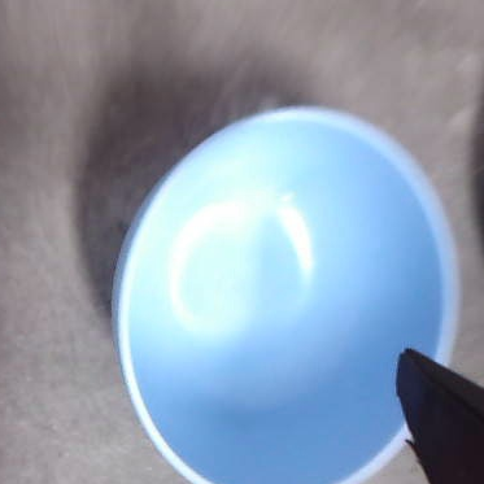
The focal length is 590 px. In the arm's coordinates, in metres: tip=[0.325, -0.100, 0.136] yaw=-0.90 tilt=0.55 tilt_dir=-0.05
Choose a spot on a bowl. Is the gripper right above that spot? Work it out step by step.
Bowl: at (286, 260)
Spot straight below the gripper: (109, 333)
Error right in the picture ≈ 0.093 m
Error up in the picture ≈ 0.022 m
Picture right, in the arm's axes = (cos(yaw), sin(yaw)) = (cos(-0.90), sin(-0.90)) = (0.622, -0.783)
Picture up, in the arm's axes = (-sin(yaw), cos(yaw)) = (0.783, 0.622)
Move = error right × picture right + error up × picture up = 0.093 × (0.622, -0.783) + 0.022 × (0.783, 0.622) = (0.075, -0.059) m
Target = tip + move = (0.325, -0.100) + (0.075, -0.059) = (0.400, -0.159) m
Distance to move = √(0.075² + (-0.059)²) = 0.095 m
Lined up (within 0.02 m)? 0.095 ≥ 0.02, so no
